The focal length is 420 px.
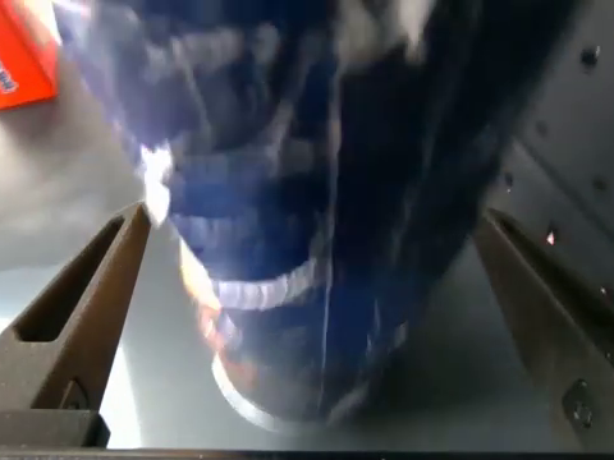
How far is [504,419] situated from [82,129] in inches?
10.76

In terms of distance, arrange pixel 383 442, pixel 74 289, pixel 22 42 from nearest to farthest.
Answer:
pixel 74 289 → pixel 383 442 → pixel 22 42

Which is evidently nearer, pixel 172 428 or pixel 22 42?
pixel 172 428

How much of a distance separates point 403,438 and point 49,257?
0.19m

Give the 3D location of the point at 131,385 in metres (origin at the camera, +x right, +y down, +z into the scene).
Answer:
(-0.074, 0.066, 0.173)

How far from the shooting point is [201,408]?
0.17 meters

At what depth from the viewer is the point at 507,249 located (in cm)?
10.5

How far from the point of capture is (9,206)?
0.23m

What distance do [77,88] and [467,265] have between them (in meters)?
0.27

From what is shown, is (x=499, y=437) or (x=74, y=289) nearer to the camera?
(x=74, y=289)

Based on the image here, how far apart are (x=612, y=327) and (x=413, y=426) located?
0.340ft

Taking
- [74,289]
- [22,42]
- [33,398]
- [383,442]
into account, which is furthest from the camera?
[22,42]

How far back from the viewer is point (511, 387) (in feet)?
0.57

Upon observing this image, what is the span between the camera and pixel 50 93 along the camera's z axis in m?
0.26

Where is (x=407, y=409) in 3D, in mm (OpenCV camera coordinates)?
(40, 72, 169)

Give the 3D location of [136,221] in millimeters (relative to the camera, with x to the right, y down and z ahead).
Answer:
(-46, -2, 110)

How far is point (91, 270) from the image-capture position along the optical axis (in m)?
0.09

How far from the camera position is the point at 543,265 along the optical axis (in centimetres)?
9.6

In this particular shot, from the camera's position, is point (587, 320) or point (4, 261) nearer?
point (587, 320)

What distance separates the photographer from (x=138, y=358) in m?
0.18

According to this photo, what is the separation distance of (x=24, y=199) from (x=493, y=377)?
0.25 m

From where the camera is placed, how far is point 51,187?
0.764ft

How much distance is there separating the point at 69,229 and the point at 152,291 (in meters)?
0.06
